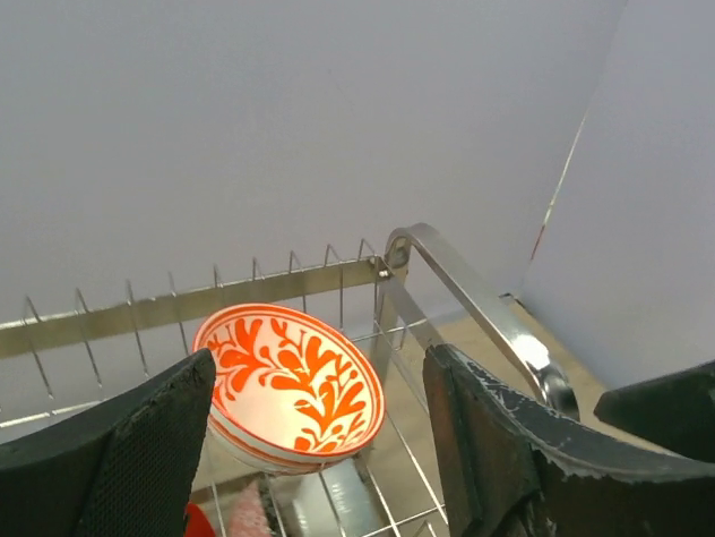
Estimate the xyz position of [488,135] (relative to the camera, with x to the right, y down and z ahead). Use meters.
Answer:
(0.193, -0.196, 0.720)

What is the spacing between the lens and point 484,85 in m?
0.667

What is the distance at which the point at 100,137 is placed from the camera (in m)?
0.496

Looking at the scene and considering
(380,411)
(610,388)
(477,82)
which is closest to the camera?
(380,411)

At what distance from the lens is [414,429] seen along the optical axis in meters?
0.705

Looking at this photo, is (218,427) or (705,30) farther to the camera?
(705,30)

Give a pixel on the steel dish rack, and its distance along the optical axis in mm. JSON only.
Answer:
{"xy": [121, 318], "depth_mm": 341}

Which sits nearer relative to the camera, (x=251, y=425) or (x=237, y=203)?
(x=251, y=425)

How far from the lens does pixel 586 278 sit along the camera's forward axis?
32.67 inches

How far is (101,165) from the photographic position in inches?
20.10

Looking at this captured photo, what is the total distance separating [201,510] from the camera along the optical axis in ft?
1.777

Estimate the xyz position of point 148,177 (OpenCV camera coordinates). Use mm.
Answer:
(-233, -101, 538)

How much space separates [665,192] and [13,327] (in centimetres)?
77.0

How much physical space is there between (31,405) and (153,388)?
0.672 m

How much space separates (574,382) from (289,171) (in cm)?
57.7

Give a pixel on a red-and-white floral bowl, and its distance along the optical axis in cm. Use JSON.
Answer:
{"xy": [291, 385], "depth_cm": 31.7}

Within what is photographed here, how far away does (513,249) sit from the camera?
90.1 centimetres

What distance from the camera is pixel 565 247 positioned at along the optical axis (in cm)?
86.4

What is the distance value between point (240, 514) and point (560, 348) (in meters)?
0.638
